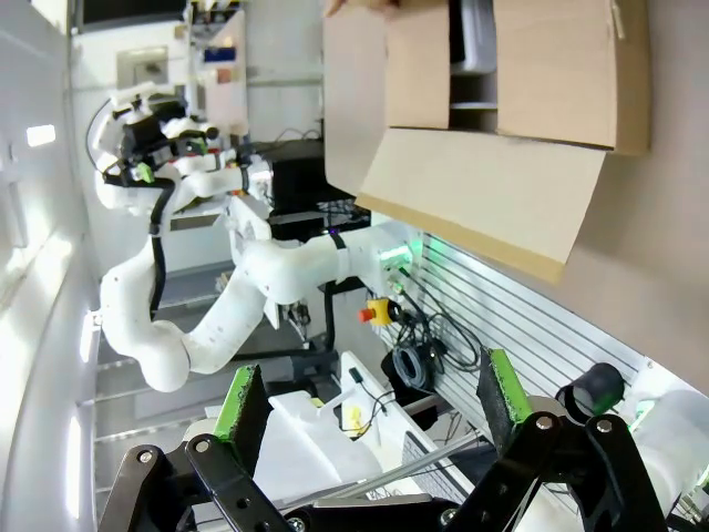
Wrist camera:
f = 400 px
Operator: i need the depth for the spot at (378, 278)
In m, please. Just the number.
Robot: 1.00
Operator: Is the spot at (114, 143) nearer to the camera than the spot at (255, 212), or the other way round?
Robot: spot at (114, 143)
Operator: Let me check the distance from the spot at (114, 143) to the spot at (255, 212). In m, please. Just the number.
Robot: 1.58
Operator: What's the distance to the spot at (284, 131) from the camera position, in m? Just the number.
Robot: 3.24
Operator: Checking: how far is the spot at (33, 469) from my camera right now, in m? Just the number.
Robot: 1.84
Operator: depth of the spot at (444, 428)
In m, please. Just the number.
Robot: 1.59
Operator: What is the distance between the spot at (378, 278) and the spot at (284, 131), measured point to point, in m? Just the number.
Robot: 2.64
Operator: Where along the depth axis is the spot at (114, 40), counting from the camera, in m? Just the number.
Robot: 3.91
